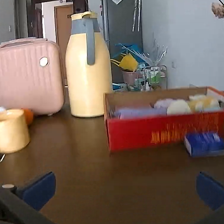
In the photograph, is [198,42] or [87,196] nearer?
[87,196]

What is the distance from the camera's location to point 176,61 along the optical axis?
1981 mm

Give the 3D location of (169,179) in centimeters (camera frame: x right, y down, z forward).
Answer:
(9.4, 11.0, 34.2)

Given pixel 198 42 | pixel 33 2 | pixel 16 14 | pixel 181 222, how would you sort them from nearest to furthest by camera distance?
pixel 181 222, pixel 198 42, pixel 16 14, pixel 33 2

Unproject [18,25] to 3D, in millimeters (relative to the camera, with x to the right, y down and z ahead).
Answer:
(-1695, -1550, 3534)

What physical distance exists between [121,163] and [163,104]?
0.251m

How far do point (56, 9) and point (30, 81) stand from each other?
4.740 meters

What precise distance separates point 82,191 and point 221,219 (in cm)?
29.5

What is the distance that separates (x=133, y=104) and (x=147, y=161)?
0.875ft

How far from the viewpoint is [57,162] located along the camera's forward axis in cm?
42.2

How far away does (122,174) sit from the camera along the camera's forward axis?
36.9 centimetres

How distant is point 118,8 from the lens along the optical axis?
9.730ft

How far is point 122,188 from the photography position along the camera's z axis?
33.4cm

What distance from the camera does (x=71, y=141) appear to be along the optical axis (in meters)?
0.511

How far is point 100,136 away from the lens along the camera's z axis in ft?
1.729

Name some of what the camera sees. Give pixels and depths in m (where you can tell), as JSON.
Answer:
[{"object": "pink case", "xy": [17, 76], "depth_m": 0.634}, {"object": "blue pack", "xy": [204, 144], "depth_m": 0.391}, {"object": "red cardboard box", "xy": [158, 134], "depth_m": 0.439}, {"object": "cream jug", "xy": [88, 64], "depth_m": 0.604}, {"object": "yellow mug", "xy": [7, 131], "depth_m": 0.458}, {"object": "purple cloth", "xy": [136, 111]}]

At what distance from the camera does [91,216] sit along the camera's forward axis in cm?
27.6

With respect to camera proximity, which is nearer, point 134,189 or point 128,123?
point 134,189
